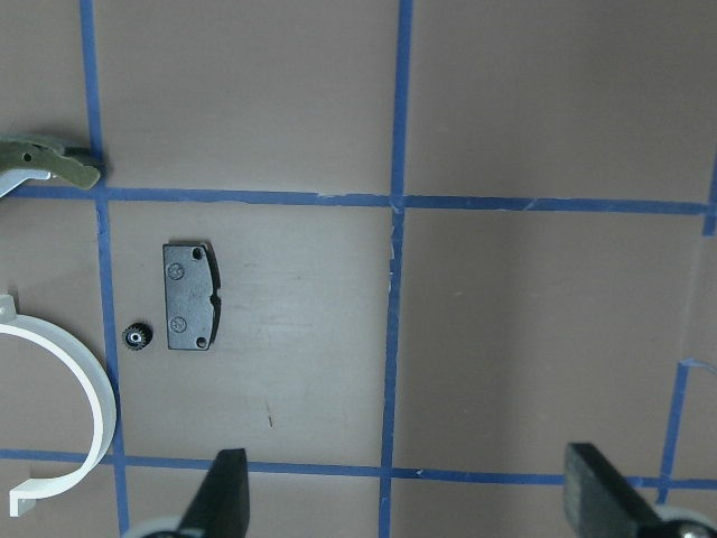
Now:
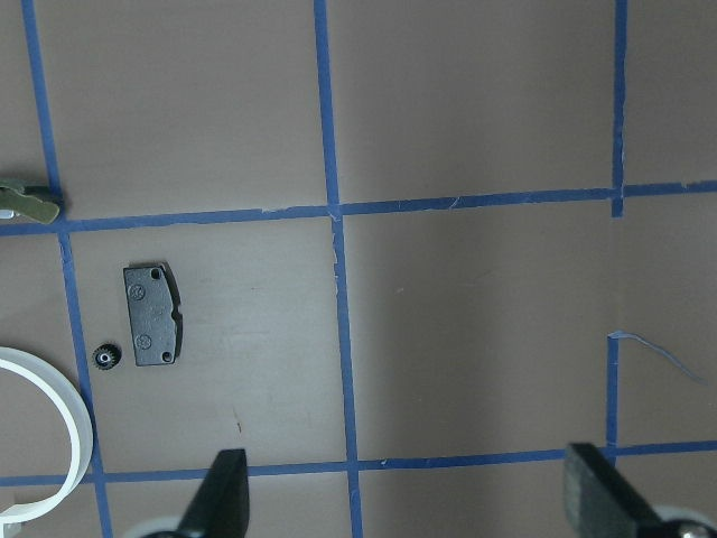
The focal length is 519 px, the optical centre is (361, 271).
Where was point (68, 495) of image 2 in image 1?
[87, 475]
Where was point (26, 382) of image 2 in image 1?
[50, 355]
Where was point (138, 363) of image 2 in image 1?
[170, 346]
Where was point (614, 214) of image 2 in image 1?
[705, 232]
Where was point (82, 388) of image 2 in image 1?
[109, 367]
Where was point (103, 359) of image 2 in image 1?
[134, 338]
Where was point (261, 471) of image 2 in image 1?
[289, 468]
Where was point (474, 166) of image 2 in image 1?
[556, 166]
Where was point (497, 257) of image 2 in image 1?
[569, 268]
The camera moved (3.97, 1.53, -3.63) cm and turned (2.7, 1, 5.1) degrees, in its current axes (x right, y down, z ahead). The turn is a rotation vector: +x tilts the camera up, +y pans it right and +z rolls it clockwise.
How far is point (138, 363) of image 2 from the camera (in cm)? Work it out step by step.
Match in image 1: (170, 346)
Lens distortion: small
Corrected for the turn = (170, 346) rotated by (-2.7, -1, -5.1) degrees = (167, 389)
Parallax in x = 167 - 138 = 29 px
Pixels from centre = 167 - 361 = -194 px
Depth = (focal length × move right - pixels from centre × move ahead) / parallax = (519 × 3.97 - (-194) × (-3.63)) / 29 = (2060.43 - 704.22) / 29 = 1356.21 / 29 = 46.8 cm
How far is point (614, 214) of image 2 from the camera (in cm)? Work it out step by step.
Match in image 1: (705, 232)
Lens distortion: small
Corrected for the turn = (705, 232) rotated by (-2.7, -1, -5.1) degrees = (687, 227)
Parallax in x = 687 - 614 = 73 px
Pixels from centre = 687 - 361 = 326 px
Depth = (focal length × move right - pixels from centre × move ahead) / parallax = (519 × 3.97 - 326 × (-3.63)) / 73 = (2060.43 - (-1183.38)) / 73 = 3243.81 / 73 = 44.4 cm
